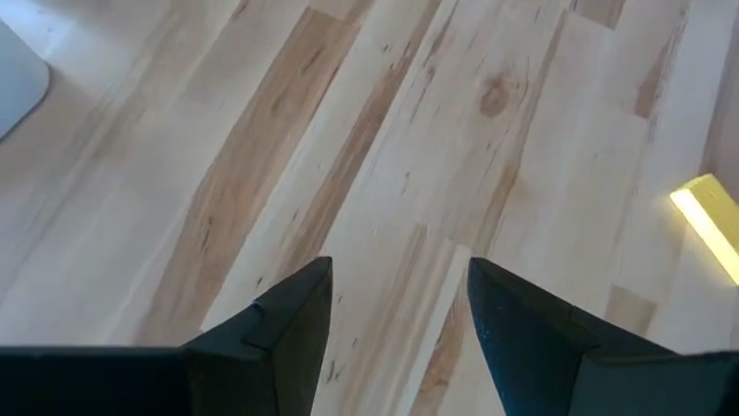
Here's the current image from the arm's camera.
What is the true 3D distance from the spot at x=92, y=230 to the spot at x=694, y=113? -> 43.2 cm
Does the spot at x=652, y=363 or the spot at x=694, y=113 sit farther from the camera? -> the spot at x=694, y=113
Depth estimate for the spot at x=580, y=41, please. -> 28.9 cm
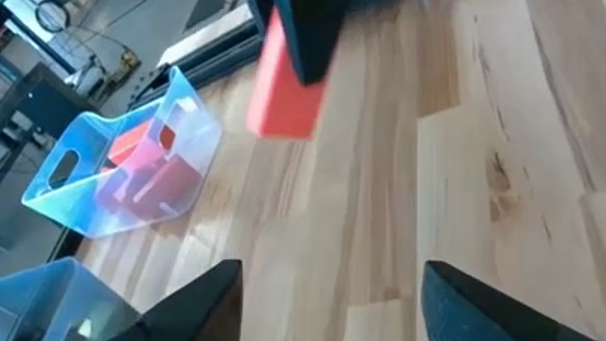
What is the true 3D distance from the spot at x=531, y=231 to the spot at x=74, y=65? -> 465.5 cm
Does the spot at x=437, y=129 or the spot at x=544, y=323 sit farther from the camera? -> the spot at x=437, y=129
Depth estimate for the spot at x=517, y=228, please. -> 26.5 cm
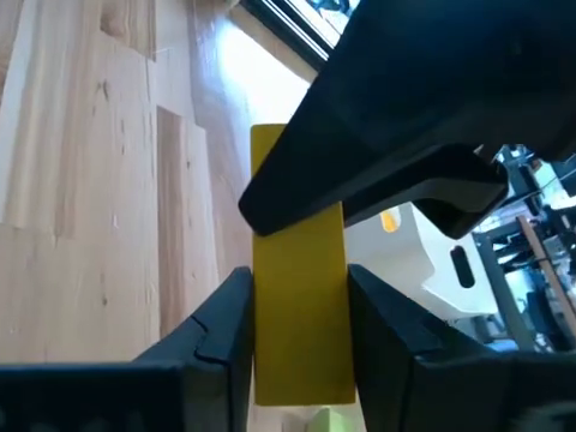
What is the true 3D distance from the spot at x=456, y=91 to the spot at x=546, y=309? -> 309.0 cm
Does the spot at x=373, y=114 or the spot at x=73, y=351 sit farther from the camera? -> the spot at x=73, y=351
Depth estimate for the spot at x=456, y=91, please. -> 7.9 cm
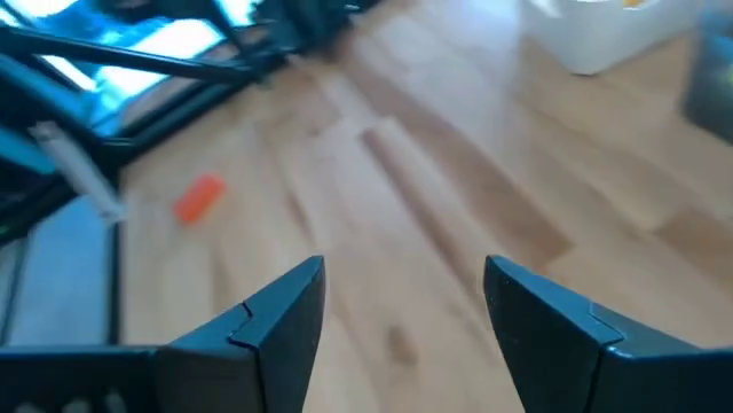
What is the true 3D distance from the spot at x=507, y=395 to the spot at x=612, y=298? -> 9.4 cm
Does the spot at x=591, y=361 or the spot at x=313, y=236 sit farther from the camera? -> the spot at x=313, y=236
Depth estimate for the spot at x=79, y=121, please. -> 48.7 cm
